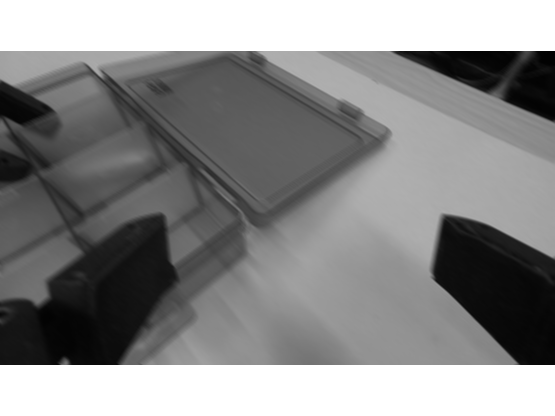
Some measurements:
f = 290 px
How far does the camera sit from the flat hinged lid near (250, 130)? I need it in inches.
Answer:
9.1 inches
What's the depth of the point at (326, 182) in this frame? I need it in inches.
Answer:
7.8 inches
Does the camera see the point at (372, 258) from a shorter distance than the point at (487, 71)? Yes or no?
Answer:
yes
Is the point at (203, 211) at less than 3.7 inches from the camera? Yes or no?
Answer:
no
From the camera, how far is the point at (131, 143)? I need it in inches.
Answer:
7.0 inches
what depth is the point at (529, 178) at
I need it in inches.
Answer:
7.9 inches
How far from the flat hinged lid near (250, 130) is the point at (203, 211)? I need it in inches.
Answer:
3.3 inches
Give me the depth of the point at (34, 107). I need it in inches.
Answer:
7.0 inches
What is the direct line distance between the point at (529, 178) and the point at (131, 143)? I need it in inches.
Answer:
10.7 inches
